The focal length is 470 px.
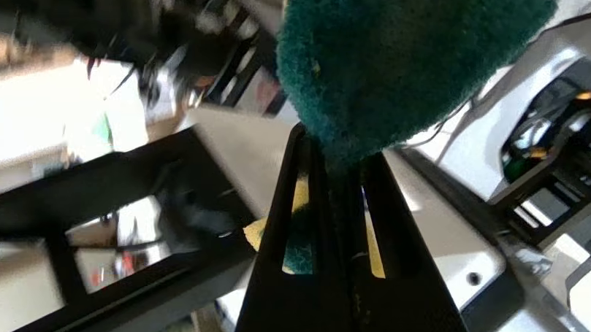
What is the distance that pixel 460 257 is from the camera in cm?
38.7

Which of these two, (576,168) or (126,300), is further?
(576,168)

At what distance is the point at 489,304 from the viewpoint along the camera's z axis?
38.5 centimetres

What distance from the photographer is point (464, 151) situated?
1.126 m

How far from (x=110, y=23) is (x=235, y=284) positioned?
0.362m

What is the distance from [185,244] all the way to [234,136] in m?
0.077

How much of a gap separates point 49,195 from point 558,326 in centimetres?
35.8

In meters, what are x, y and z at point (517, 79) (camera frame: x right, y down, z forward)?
(0.463, -0.181, 0.985)

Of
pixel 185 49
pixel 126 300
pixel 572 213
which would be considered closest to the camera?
pixel 126 300

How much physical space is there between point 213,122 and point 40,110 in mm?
3371

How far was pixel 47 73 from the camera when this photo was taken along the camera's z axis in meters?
3.150

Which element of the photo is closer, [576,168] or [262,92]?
[262,92]

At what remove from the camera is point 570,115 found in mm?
928

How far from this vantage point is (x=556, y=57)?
908mm

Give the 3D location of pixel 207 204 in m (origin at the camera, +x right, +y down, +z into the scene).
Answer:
(-0.048, 0.020, 0.249)

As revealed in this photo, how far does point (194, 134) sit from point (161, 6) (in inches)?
12.69

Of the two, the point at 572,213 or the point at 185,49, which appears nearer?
the point at 185,49

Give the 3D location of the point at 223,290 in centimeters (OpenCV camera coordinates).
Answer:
(-3.8, 6.4, 24.3)

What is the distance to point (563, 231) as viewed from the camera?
32.60 inches

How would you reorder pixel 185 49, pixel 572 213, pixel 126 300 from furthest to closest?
pixel 572 213, pixel 185 49, pixel 126 300

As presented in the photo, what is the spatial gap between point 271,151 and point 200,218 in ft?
0.259

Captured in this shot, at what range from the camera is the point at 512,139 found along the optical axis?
1025 mm

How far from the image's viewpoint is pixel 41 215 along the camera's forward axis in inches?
9.75
